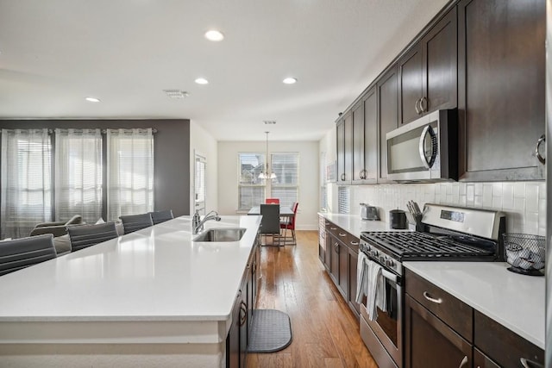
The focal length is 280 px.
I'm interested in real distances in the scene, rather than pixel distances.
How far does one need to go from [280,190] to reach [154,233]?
5.57 meters

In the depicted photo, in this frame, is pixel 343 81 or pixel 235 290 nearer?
pixel 235 290

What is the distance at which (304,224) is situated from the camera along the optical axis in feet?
26.0

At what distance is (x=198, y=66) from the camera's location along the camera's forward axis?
282 centimetres

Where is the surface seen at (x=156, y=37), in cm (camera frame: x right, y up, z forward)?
(-97, 120, 224)

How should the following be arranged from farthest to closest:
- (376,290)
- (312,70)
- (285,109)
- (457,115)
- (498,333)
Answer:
(285,109)
(312,70)
(376,290)
(457,115)
(498,333)

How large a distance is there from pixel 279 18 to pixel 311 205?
630 cm

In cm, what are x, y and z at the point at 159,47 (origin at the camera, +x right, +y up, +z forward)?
(-103, 120, 242)

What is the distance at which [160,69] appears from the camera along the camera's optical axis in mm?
2885

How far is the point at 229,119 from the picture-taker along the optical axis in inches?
205

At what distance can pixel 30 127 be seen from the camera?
5043 mm

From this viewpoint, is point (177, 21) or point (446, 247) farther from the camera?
point (177, 21)

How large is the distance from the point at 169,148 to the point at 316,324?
3979 mm

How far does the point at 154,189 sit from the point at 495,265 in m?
5.00

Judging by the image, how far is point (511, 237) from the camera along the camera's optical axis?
1.43m

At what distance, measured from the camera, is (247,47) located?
2.42 m

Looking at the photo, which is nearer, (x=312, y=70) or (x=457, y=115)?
(x=457, y=115)

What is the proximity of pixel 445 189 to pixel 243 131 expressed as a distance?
4901mm

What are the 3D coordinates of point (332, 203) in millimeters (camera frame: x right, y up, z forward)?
(1302, -457, 6344)

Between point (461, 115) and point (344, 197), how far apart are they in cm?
396

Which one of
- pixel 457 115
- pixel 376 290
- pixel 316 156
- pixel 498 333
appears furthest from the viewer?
pixel 316 156

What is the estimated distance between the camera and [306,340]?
2.32 meters

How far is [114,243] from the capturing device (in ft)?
6.82
